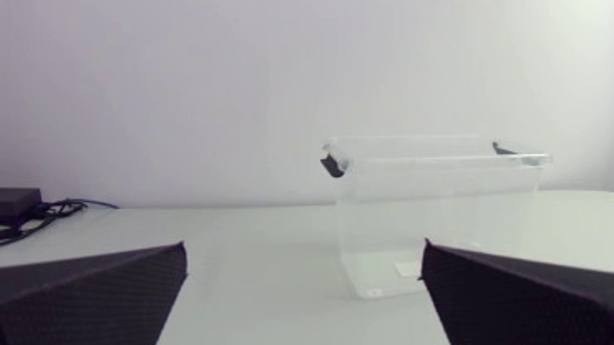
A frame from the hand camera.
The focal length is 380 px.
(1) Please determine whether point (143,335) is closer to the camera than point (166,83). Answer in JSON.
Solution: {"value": true}
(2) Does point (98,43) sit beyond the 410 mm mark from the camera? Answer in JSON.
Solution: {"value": true}
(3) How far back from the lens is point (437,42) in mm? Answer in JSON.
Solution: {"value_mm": 764}
